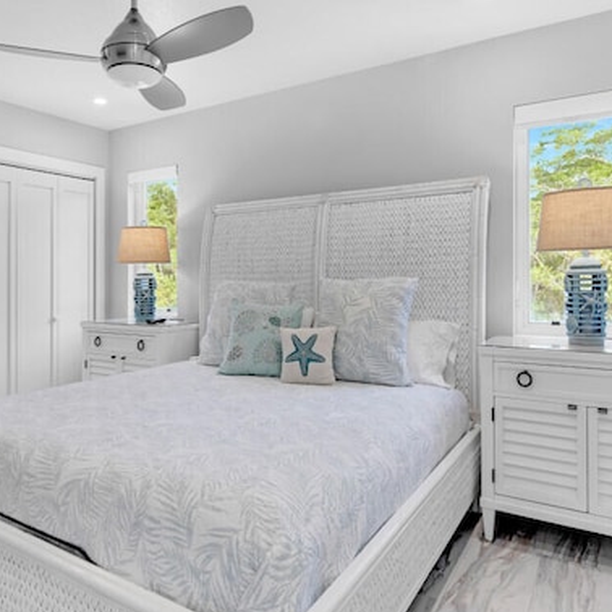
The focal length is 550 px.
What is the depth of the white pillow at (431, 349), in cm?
279.9
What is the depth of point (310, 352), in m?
2.576
